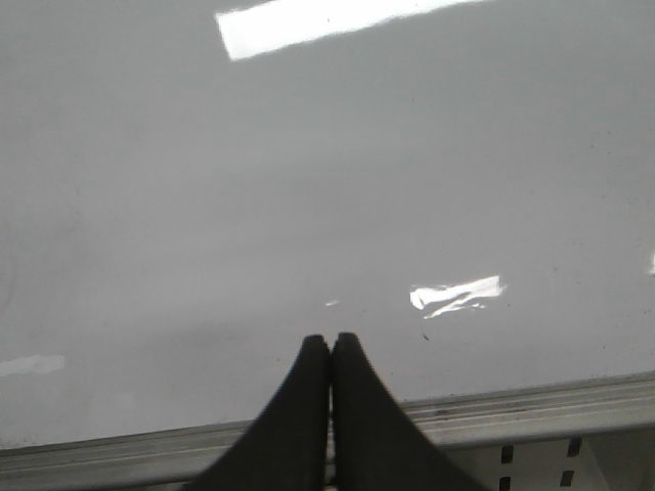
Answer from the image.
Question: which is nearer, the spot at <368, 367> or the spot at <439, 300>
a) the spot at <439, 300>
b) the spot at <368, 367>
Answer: b) the spot at <368, 367>

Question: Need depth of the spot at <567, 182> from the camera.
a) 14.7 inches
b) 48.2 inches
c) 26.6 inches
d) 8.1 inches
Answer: d) 8.1 inches

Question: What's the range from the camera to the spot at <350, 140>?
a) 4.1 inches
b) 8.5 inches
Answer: b) 8.5 inches

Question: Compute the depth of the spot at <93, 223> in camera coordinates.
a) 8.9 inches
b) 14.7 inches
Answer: a) 8.9 inches

